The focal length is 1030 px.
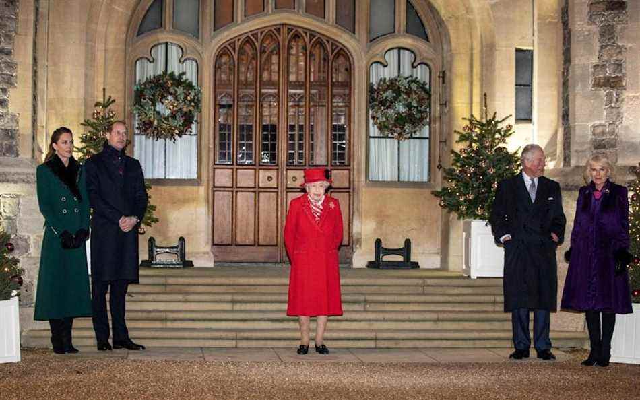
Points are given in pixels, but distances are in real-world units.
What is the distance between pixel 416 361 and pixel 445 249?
4.60 metres

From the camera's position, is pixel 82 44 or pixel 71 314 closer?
pixel 71 314

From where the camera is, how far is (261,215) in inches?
529

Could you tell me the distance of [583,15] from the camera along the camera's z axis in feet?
34.3

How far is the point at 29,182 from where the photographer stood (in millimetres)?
9883

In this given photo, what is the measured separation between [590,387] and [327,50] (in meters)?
7.20

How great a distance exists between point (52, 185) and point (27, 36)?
2.49 metres

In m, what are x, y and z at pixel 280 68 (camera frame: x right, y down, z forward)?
(-0.51, -1.71, 13.40)

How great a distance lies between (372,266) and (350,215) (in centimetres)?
83

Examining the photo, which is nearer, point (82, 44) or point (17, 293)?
point (17, 293)

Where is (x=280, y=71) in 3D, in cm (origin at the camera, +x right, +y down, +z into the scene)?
(-51, -168, 1341)

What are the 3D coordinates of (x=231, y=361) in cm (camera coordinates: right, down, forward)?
(-70, 128, 820)

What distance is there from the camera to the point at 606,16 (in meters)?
10.4

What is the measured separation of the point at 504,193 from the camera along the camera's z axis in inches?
350

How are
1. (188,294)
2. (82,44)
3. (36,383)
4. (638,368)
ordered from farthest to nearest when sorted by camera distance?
(82,44) > (188,294) > (638,368) > (36,383)

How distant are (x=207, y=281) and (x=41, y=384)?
145 inches

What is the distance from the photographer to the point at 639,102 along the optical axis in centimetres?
1041

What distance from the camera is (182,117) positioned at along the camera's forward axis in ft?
42.6

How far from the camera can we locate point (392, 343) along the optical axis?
31.1ft

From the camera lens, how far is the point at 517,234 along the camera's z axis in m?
8.80

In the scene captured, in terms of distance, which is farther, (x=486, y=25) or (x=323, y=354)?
(x=486, y=25)

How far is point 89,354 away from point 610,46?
19.4ft

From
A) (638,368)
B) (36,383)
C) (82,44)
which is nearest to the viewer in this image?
(36,383)
